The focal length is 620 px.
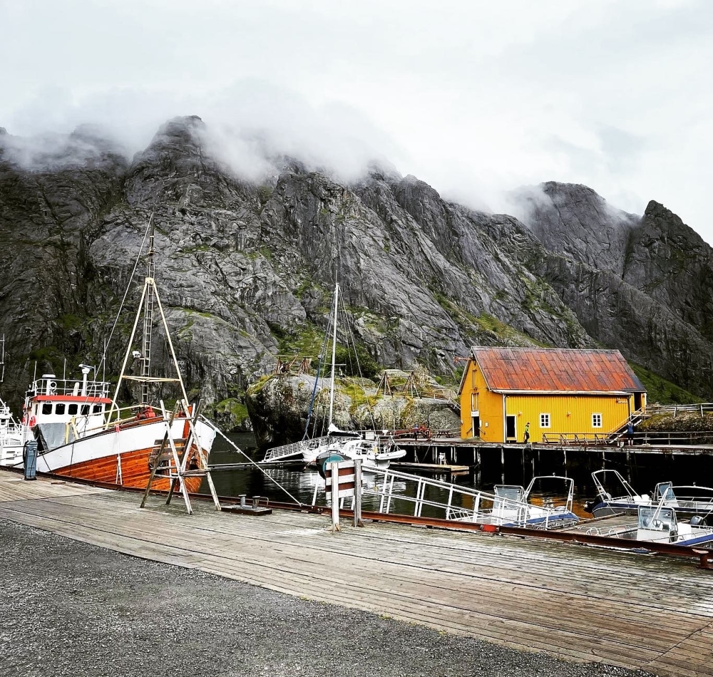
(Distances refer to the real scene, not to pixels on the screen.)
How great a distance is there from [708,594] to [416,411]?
200ft

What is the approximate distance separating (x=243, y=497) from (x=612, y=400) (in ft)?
147

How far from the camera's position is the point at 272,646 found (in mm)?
5602

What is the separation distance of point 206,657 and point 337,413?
59.5 metres

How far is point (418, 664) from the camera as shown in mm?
5117

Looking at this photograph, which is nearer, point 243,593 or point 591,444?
point 243,593

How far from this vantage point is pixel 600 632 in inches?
230

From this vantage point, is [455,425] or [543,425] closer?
[543,425]

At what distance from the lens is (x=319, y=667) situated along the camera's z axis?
16.8ft

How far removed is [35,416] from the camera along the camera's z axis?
32625 millimetres

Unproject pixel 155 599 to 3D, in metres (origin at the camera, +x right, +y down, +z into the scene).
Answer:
(-2.34, 3.03, 7.20)

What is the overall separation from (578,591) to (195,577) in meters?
4.88

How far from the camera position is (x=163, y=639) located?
229 inches

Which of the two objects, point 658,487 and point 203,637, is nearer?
point 203,637

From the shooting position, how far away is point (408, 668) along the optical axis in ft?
16.6

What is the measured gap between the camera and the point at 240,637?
586 cm

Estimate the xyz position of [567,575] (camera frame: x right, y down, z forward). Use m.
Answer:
(2.77, 3.11, 8.12)

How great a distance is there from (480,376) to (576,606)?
49.5m

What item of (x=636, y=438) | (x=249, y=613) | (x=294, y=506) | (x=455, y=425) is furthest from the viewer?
(x=455, y=425)

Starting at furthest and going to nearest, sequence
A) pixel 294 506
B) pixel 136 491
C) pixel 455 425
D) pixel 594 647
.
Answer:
pixel 455 425, pixel 136 491, pixel 294 506, pixel 594 647

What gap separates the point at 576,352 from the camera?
56219 mm

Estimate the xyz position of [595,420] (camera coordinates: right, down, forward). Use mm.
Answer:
(19964, 6848, 51844)

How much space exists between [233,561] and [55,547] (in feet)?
11.3
